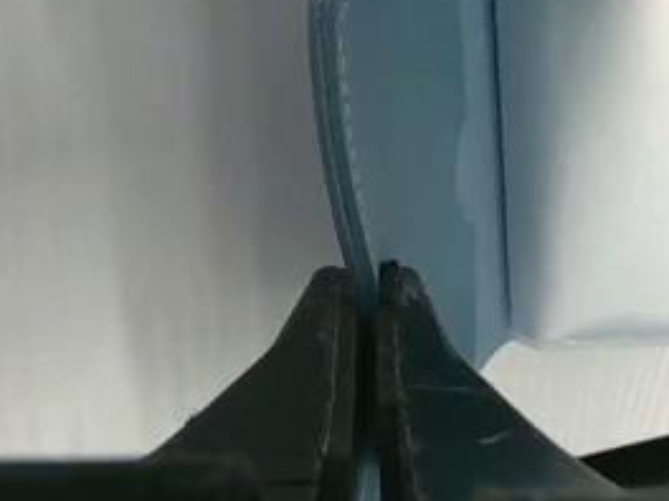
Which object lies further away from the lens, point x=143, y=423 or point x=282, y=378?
point x=143, y=423
